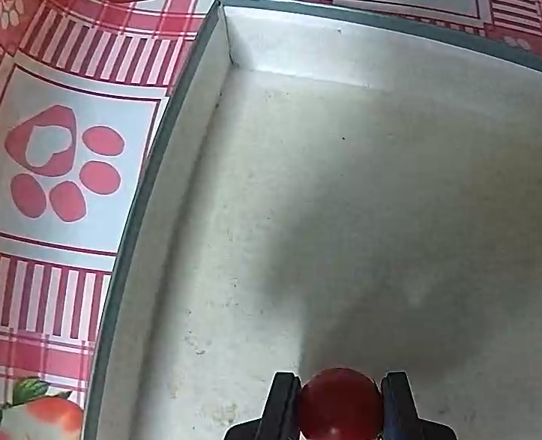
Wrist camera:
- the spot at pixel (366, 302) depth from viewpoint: 14 cm
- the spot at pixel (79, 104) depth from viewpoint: 17 cm
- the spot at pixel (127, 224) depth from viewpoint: 12 cm
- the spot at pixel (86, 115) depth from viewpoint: 17 cm
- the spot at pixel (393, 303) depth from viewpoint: 14 cm
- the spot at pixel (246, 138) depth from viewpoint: 16 cm
